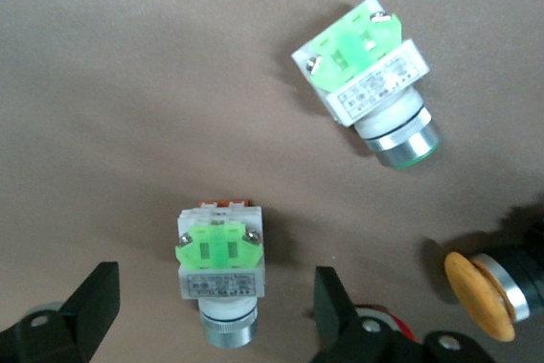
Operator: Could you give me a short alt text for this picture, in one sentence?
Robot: Push-button switch parts lie on a plain brownish surface, with black gripper fingers at the bottom edge.
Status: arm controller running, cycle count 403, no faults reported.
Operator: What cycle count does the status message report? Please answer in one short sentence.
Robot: The reported cycle count is 403.
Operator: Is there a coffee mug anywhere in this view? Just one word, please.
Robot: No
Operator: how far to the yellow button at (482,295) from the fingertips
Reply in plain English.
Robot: Right now, the yellow button at (482,295) is 4 in from the gripper tips.
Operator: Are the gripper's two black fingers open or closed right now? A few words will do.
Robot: Open, with a gap between
